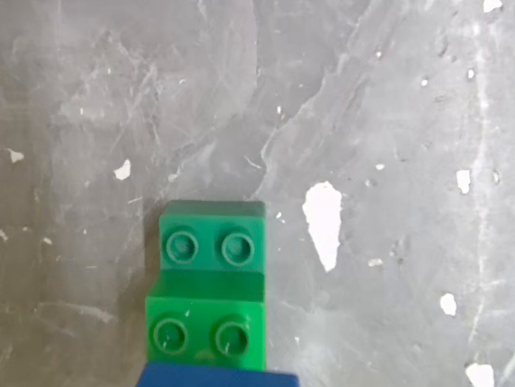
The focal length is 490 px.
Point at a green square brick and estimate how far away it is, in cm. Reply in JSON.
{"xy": [212, 234], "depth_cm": 14.3}
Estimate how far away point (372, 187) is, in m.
0.156
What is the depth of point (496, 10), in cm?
14.5
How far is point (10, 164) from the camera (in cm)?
17.1
